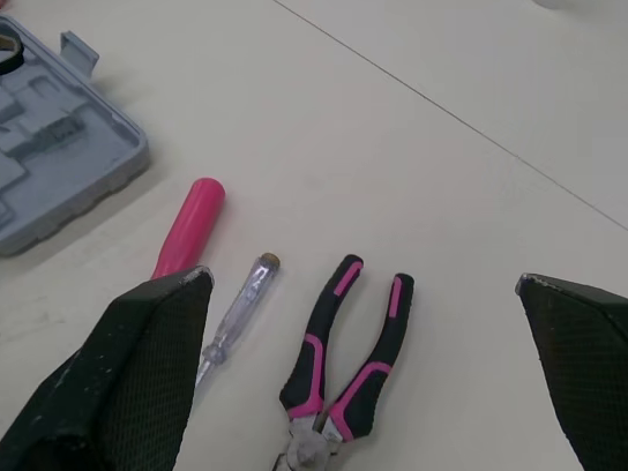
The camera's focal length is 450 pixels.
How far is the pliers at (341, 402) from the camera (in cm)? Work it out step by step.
Real size ~ 4.7 cm
Edges: (286, 382), (374, 414)
Size in the image = sqrt((374 - 286)**2 + (414 - 382)**2) = 94 px
Depth = focal length * real size / size in the image = 450 * 4.7 / 94 = 22.5 cm
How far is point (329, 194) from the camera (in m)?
0.31
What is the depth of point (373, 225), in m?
0.30
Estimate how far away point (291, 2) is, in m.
0.41
